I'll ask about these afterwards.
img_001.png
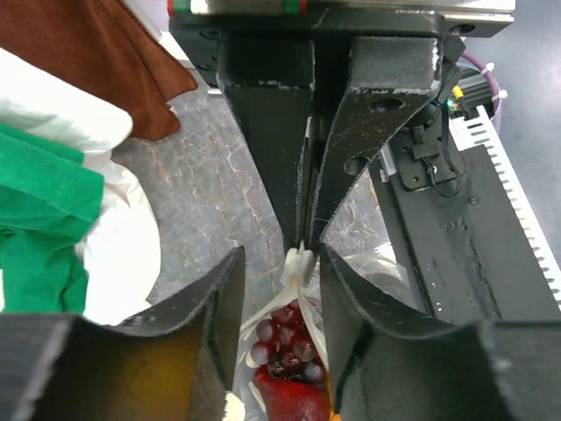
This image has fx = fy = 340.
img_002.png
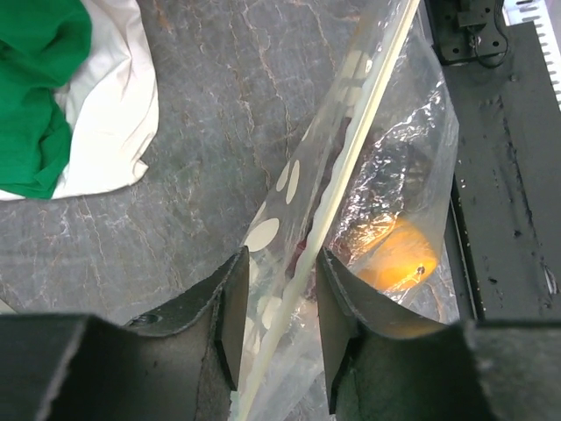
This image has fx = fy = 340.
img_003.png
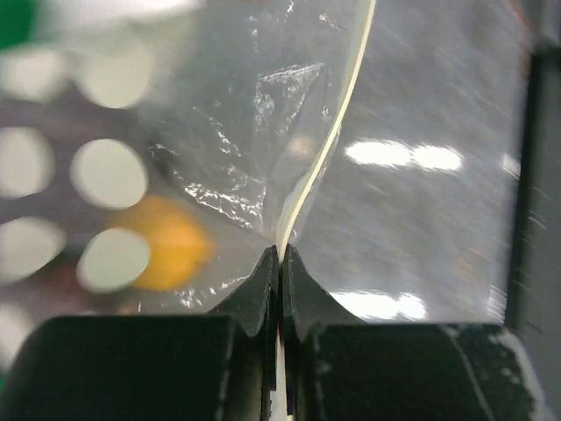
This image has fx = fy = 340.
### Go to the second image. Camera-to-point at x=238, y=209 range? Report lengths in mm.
362

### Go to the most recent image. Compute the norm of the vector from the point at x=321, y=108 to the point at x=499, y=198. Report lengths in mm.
173

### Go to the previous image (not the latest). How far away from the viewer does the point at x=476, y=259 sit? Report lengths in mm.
326

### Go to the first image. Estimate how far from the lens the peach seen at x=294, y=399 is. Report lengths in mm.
271

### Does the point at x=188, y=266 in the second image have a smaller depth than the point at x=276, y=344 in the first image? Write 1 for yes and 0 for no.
0

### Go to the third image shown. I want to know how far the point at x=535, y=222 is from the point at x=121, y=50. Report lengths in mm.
371

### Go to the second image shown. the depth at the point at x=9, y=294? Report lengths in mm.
377

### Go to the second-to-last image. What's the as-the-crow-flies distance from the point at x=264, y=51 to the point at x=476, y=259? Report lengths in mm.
316

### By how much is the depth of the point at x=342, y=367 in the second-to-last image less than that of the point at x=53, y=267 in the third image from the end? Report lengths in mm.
341

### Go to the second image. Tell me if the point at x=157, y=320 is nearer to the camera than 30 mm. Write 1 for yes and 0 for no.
0

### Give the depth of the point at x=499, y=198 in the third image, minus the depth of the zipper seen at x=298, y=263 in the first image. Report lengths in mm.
150

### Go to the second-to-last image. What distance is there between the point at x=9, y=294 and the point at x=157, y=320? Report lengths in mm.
420

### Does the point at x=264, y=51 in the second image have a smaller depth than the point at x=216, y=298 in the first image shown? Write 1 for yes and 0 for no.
0

